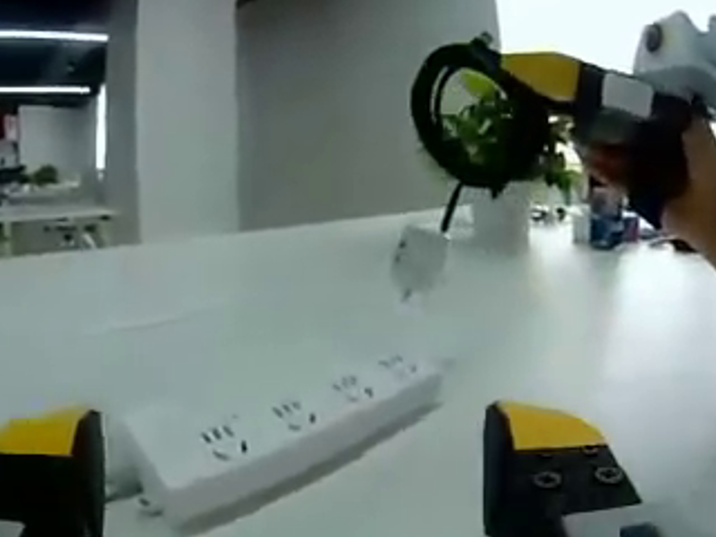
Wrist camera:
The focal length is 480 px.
how far the potted plant at (x=502, y=222) from the desk at (x=596, y=370)
651 millimeters
Distance of the point at (x=517, y=484) from the lens?
80 millimeters
What's the depth to the potted plant at (x=502, y=222)?
970 millimeters
Could you estimate how far the desk at (x=596, y=370) is from the camera?
353 millimeters
Is the distance from the camera to the point at (x=365, y=175) greater than the distance to the point at (x=683, y=128)?
yes
